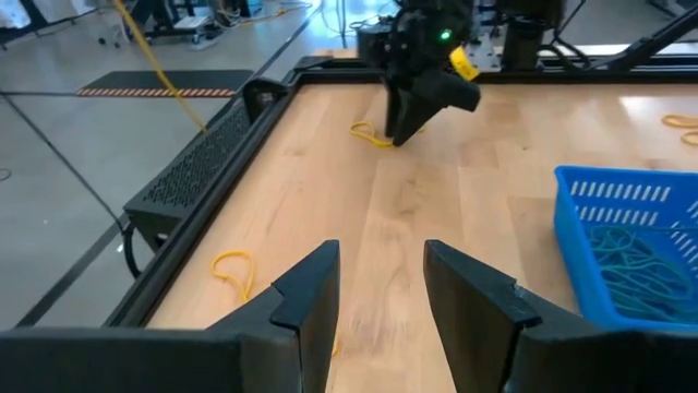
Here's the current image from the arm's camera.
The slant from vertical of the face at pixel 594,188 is 11°.
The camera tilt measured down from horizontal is 40°.
